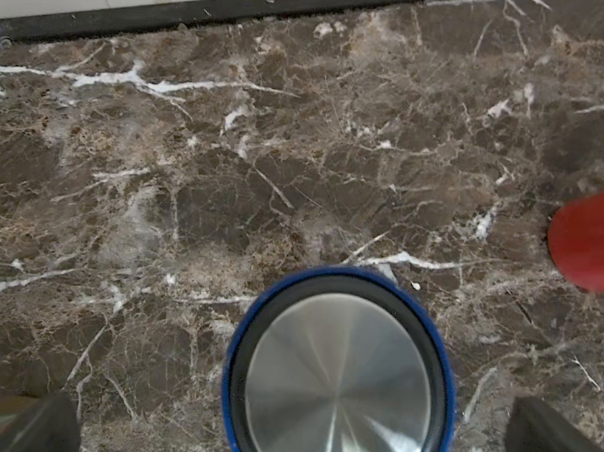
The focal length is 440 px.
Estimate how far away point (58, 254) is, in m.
0.354
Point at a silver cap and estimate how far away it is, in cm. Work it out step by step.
Position in the image: (336, 399)
Opposite edges: (250, 431), (425, 370)
Apparent span = √((425 - 250)² + (431 - 370)²) = 185 px
True span ≈ 5.0 cm
Depth = focal length × true span / apparent span = 440 × 5.0 / 185 = 11.9 cm
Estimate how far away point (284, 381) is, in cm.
12.0
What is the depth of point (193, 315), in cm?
33.8
